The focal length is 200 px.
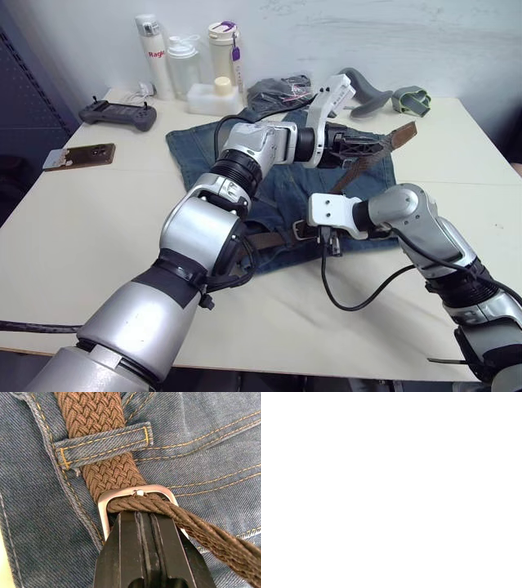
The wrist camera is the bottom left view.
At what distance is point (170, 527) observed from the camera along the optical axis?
0.07m

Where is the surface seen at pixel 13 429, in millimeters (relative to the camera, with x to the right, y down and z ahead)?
(-61, -32, 103)

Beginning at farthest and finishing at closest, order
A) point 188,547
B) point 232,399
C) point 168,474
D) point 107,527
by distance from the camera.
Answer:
point 232,399 → point 168,474 → point 107,527 → point 188,547

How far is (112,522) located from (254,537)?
0.300ft

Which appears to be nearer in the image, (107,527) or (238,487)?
(107,527)

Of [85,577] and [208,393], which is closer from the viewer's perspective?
[85,577]

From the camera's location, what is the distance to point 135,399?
0.359 ft

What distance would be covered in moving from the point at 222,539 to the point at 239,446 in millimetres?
97

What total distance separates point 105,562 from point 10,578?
6.1cm

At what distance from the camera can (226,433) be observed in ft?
0.45

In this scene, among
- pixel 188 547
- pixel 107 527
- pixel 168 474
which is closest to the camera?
pixel 188 547

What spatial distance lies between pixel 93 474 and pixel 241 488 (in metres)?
0.09

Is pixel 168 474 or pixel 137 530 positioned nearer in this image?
pixel 137 530

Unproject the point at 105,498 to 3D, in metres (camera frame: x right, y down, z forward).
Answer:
(-0.011, 0.004, 0.089)

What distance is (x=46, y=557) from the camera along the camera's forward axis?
92 millimetres

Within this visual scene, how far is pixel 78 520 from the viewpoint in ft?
0.32

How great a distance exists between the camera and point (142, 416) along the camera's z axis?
0.11m

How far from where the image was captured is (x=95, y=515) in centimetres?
9.7

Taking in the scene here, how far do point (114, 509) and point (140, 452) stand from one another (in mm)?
40

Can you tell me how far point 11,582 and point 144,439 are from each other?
0.10 metres

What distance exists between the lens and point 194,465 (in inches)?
4.81

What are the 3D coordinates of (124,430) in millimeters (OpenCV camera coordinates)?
(-3, -30, 102)

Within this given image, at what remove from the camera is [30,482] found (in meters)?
0.10
